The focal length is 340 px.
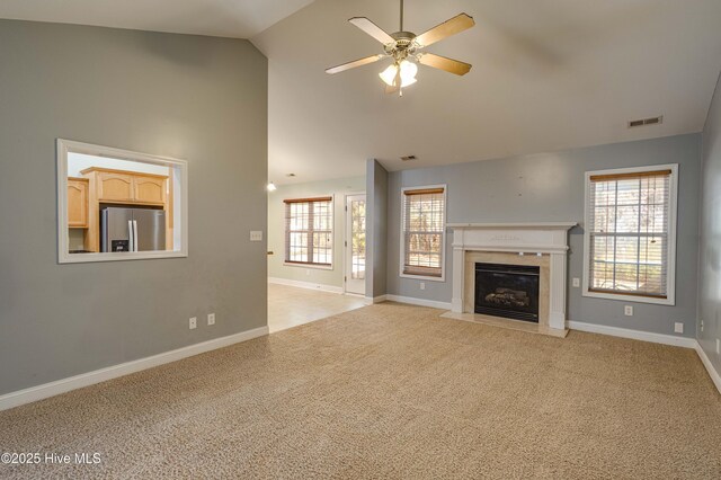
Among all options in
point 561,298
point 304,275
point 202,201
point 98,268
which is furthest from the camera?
point 304,275

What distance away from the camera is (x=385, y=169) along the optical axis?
642cm

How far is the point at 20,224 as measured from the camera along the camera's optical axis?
8.18 feet

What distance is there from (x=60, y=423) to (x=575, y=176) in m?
5.89

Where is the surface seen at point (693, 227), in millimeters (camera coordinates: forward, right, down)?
(3914, 3839, -149)

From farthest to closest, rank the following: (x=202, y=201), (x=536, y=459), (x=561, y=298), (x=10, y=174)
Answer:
(x=561, y=298), (x=202, y=201), (x=10, y=174), (x=536, y=459)

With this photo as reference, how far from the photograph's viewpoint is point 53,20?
258 centimetres

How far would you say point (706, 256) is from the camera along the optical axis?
3379 millimetres

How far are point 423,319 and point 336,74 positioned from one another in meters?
3.57

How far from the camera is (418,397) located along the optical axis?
2.71m

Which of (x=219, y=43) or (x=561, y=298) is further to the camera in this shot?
(x=561, y=298)

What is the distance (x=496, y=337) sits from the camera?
429cm

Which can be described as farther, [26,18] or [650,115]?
[650,115]

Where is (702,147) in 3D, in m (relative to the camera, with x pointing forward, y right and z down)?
(3.85, 3.88, -1.05)

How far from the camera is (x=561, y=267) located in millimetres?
4637

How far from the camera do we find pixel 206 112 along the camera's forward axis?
3629 millimetres

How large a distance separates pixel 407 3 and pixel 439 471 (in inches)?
141

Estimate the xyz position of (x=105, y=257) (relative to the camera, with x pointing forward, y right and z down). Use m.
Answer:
(2.93, -2.20, 0.15)

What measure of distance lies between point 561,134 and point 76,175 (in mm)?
6740

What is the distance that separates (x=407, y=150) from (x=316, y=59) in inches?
85.8

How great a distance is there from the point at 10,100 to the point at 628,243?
6314 mm

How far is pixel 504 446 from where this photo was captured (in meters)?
2.09
